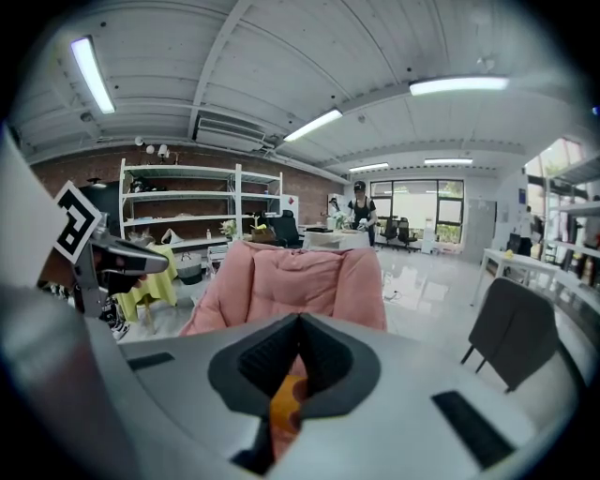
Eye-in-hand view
From where this photo was taken, how far away is point (332, 255)? ~55.4 cm
Report the depth value at point (277, 178). ~293.5 cm
Tell me if point (277, 267) is beyond 40 cm from the camera. Write 1 for yes and 0 for no. 1
Camera distance of point (182, 265)? ~173.5 cm
Estimate the distance from the camera to point (302, 276). ~53.1 cm
